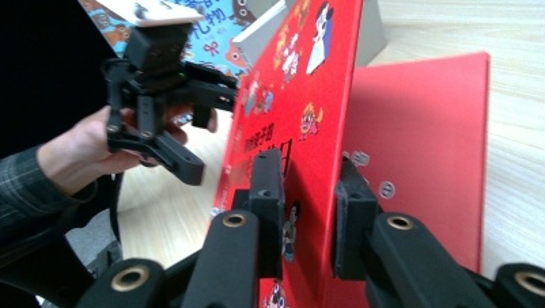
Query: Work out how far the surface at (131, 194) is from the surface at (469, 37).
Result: 48.9 centimetres
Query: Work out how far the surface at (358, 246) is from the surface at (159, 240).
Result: 31.0 centimetres
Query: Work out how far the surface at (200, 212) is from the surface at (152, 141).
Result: 15.2 centimetres
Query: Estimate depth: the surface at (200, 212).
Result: 33.7 centimetres
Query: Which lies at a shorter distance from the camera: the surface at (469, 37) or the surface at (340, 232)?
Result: The surface at (340, 232)
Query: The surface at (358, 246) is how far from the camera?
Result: 7.1 centimetres
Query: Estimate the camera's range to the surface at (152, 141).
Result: 20.4 centimetres
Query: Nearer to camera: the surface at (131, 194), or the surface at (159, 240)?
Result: The surface at (159, 240)
